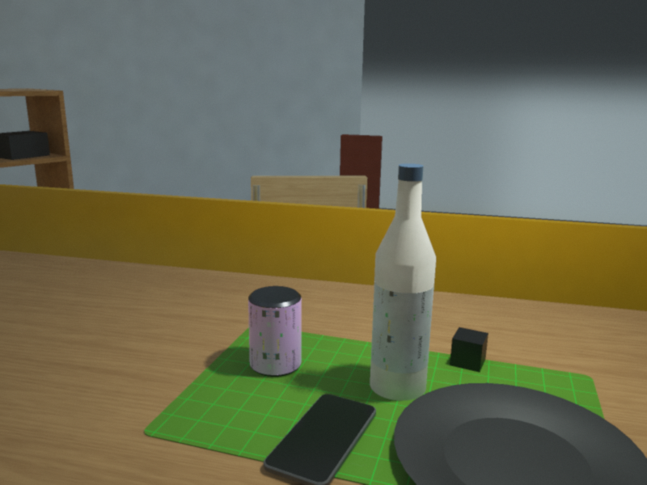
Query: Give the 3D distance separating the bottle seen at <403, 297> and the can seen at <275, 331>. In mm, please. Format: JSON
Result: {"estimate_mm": 185}
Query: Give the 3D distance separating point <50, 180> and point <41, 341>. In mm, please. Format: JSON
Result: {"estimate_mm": 1407}
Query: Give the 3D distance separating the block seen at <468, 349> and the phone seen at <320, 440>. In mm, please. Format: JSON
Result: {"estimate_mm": 278}
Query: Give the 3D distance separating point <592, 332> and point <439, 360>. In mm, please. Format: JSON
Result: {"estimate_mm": 296}
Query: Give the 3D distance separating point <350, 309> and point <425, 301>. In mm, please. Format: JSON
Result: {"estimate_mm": 331}
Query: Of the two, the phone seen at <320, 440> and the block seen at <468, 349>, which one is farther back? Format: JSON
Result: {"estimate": "block"}
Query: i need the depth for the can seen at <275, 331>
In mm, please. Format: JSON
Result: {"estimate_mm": 761}
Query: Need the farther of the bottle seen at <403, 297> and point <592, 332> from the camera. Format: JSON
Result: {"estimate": "point <592, 332>"}
